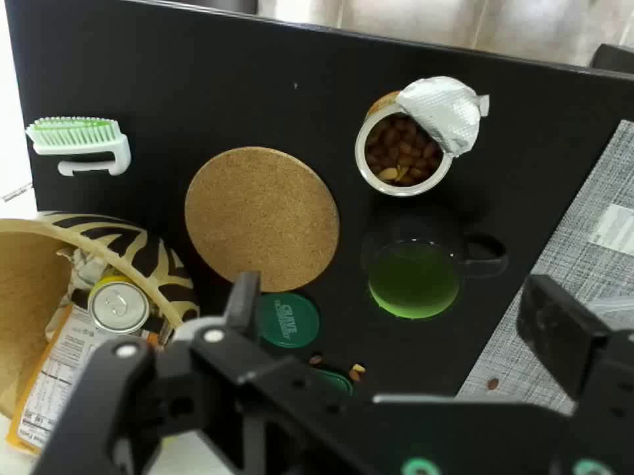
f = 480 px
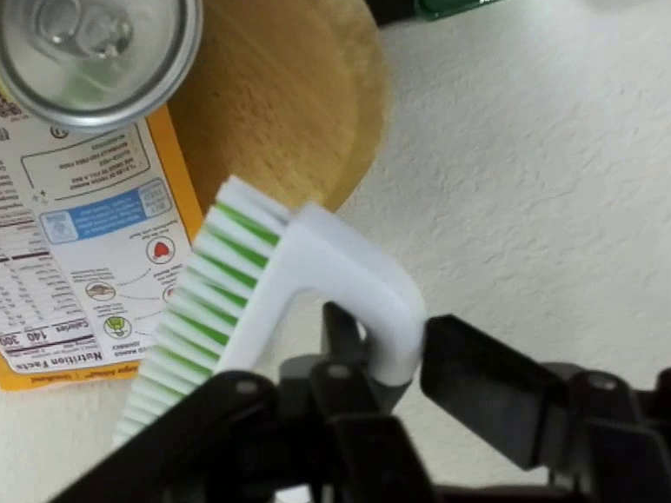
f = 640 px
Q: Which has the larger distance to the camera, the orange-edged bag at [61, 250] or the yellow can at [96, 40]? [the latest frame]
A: The orange-edged bag
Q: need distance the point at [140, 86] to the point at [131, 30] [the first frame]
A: Approximately 54mm
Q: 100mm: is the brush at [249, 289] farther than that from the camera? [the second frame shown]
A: Yes
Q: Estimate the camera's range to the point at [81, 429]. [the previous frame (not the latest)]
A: Approximately 83mm
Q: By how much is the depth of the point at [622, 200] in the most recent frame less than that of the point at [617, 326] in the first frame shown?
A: 156mm
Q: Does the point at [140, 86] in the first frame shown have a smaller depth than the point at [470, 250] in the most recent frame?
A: No
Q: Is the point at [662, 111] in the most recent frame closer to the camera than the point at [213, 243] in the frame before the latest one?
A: Yes
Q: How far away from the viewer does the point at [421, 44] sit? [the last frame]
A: Approximately 373mm
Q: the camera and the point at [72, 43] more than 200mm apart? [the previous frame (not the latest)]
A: Yes
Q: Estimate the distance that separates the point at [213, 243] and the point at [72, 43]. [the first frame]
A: Approximately 257mm
